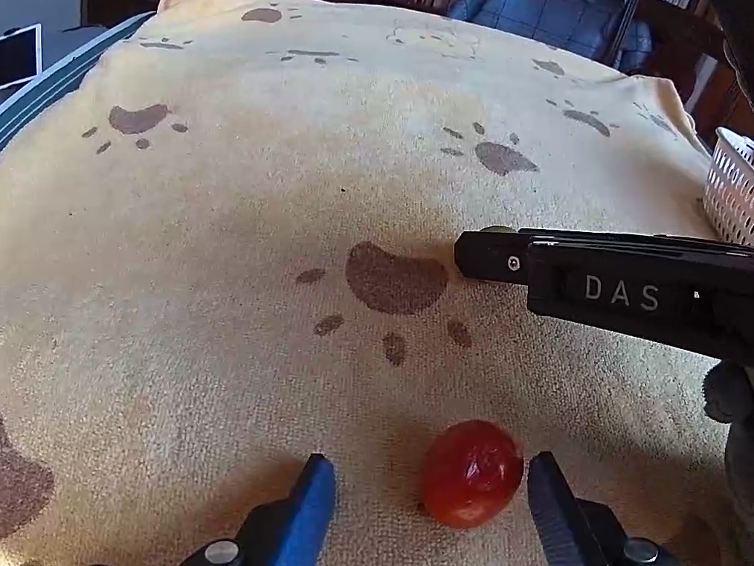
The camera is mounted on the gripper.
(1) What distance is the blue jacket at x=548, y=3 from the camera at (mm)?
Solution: Approx. 1093 millimetres.
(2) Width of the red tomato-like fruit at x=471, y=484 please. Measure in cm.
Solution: Approx. 2.6 centimetres.
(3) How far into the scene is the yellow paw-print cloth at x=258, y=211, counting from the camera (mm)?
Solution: Approx. 189 millimetres.
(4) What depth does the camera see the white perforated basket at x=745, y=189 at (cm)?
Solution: Approx. 25.7 centimetres.
